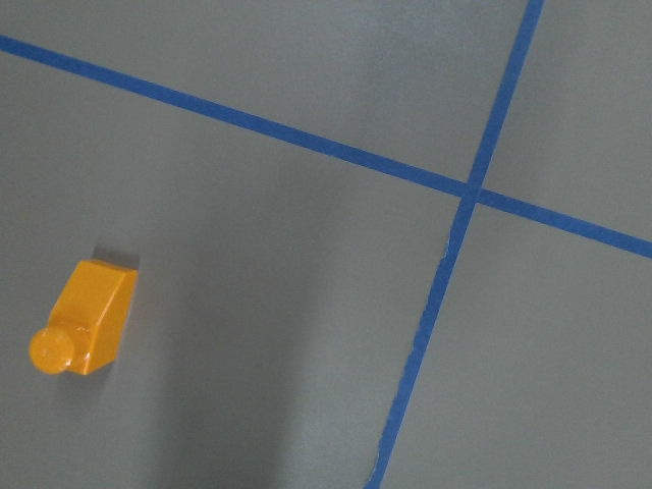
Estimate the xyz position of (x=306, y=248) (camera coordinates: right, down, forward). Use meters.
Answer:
(-0.014, 0.003, 0.312)

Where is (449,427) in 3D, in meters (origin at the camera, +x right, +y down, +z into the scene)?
(0.081, 0.122, 0.312)

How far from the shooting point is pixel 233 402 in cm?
31.5

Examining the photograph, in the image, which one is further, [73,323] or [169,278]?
[169,278]

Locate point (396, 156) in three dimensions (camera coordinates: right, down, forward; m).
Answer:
(0.046, -0.057, 0.310)

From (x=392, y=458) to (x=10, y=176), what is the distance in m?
0.318

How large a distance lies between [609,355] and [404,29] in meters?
0.253

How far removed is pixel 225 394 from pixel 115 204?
14.7 centimetres

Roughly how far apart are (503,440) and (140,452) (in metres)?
0.243

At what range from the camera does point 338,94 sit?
1.016 ft

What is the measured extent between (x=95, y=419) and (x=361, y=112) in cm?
27.2

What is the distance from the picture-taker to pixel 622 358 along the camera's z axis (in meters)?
0.309

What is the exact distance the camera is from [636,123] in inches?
12.03

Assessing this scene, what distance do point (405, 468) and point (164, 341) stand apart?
18.2 centimetres

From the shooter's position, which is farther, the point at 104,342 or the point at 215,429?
the point at 215,429

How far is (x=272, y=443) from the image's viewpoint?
0.315 metres

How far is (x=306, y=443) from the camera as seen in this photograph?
1.033 ft

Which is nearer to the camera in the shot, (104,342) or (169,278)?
(104,342)

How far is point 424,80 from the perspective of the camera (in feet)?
1.011

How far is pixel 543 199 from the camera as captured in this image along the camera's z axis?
308 millimetres

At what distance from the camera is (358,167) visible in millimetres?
310
